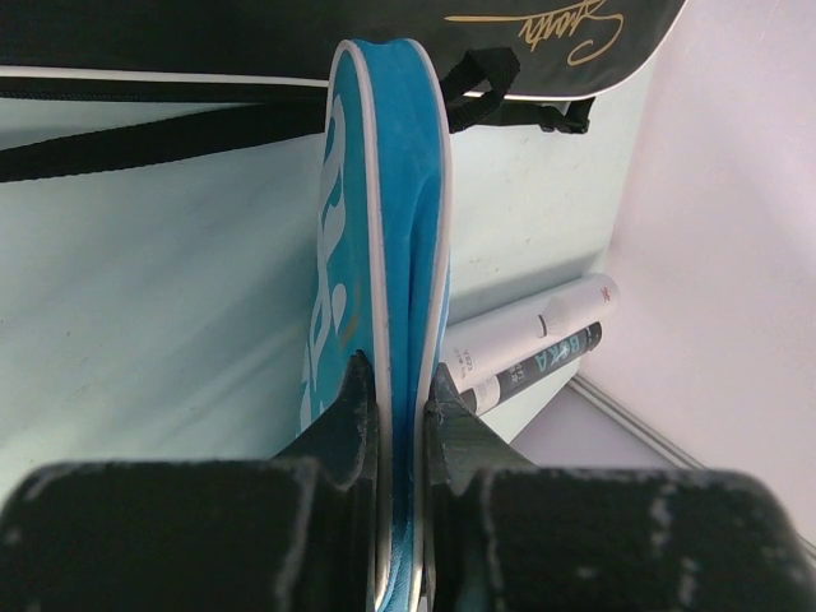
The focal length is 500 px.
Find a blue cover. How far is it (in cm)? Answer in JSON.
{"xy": [384, 219], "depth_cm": 12.1}
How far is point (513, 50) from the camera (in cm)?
31.7
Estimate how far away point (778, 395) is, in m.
0.69
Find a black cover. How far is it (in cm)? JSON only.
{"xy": [579, 47], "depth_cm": 36.1}
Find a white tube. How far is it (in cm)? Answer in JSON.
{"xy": [482, 344], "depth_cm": 49.1}
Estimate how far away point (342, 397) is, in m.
0.11
